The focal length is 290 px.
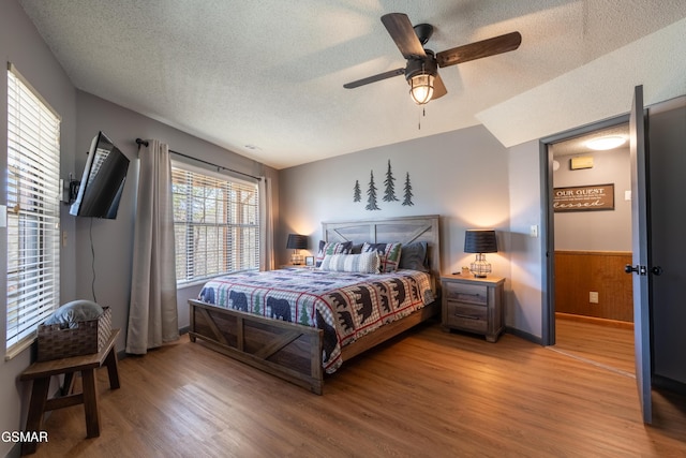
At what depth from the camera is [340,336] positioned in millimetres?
2303

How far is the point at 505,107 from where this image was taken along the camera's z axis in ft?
9.68

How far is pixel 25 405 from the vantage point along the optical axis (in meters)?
1.70

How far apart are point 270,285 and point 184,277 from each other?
161 centimetres

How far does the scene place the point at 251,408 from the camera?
205 cm

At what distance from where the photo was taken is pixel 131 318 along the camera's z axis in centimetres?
300

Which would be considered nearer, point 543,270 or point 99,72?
point 99,72

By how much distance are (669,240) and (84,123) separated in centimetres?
499

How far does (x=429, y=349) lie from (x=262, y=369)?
1.68 m

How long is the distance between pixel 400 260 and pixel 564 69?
8.28ft

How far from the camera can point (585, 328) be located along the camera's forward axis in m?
3.58

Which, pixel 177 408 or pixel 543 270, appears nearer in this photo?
pixel 177 408

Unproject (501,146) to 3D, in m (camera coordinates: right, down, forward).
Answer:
(1.90, -0.99, 3.50)

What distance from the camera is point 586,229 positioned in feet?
13.1

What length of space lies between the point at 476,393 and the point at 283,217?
4262 millimetres

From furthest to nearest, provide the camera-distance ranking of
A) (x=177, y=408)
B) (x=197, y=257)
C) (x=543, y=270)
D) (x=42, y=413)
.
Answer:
(x=197, y=257) → (x=543, y=270) → (x=177, y=408) → (x=42, y=413)

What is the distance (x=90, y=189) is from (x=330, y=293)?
6.71 ft

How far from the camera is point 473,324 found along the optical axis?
3254 millimetres

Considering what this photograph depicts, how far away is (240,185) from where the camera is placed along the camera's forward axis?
4617mm

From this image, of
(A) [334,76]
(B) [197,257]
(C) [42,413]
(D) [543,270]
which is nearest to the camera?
(C) [42,413]

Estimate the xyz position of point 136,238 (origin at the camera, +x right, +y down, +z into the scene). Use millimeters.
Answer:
(-2172, 102, 3066)

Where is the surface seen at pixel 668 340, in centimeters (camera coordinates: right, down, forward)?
(245, 84, 219)

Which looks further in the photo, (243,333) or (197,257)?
(197,257)
